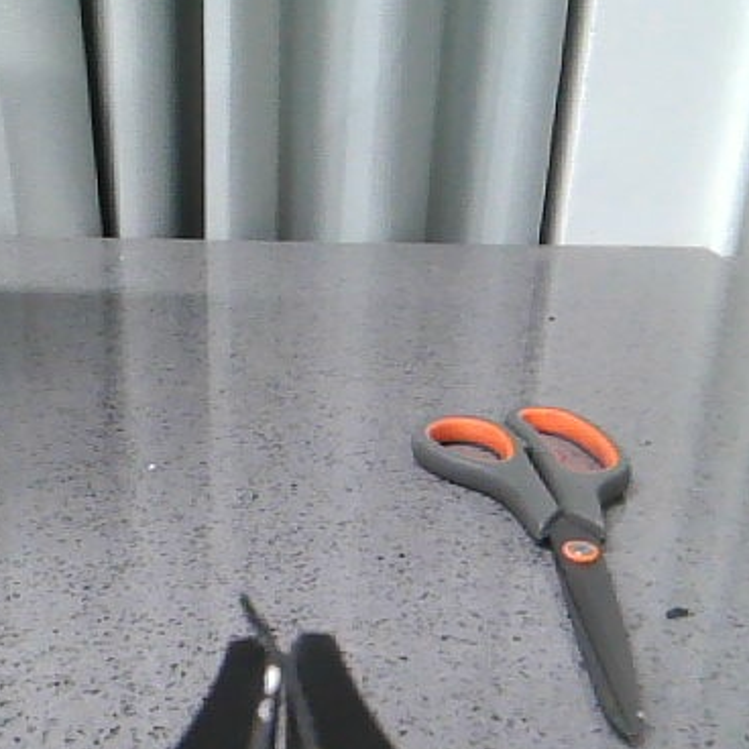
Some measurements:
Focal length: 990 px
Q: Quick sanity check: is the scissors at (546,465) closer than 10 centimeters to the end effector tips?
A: no
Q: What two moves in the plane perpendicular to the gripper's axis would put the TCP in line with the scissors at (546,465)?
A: right 9.9 centimeters; down 7.0 centimeters
